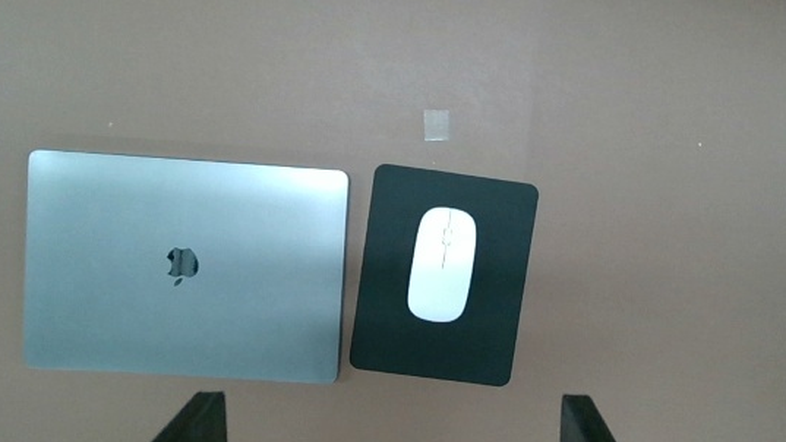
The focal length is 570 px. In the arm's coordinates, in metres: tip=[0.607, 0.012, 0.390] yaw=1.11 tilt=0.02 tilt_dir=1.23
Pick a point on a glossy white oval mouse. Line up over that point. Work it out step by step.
Glossy white oval mouse: pixel (441, 264)
Spot straight below the gripper: (411, 222)
Error right in the image ≈ 0.029 m
Error up in the image ≈ -0.043 m
Image right, in the arm's axes = (cos(yaw), sin(yaw)) = (cos(1.11), sin(1.11)) = (0.445, 0.896)
Image up, in the arm's axes = (-sin(yaw), cos(yaw)) = (-0.896, 0.445)
Move = error right · image right + error up · image up = 0.029 · (0.445, 0.896) + (-0.043) · (-0.896, 0.445) = (0.051, 0.007) m
Target = tip + move = (0.607, 0.012) + (0.051, 0.007) = (0.658, 0.019) m
Distance to move = √(0.051² + 0.007²) = 0.051 m
Already lined up (within 0.02 m)? 0.051 ≥ 0.02, so no
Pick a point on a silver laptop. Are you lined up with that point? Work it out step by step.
Silver laptop: pixel (183, 270)
Spot straight below the gripper: (411, 222)
Error right in the image ≈ -0.219 m
Error up in the image ≈ -0.038 m
Image right, in the arm's axes = (cos(yaw), sin(yaw)) = (cos(1.11), sin(1.11)) = (0.445, 0.896)
Image up, in the arm's axes = (-sin(yaw), cos(yaw)) = (-0.896, 0.445)
Move = error right · image right + error up · image up = -0.219 · (0.445, 0.896) + (-0.038) · (-0.896, 0.445) = (-0.063, -0.213) m
Target = tip + move = (0.607, 0.012) + (-0.063, -0.213) = (0.544, -0.201) m
Distance to move = √((-0.063)² + (-0.213)²) = 0.222 m
Lined up (within 0.02 m)? 0.222 ≥ 0.02, so no
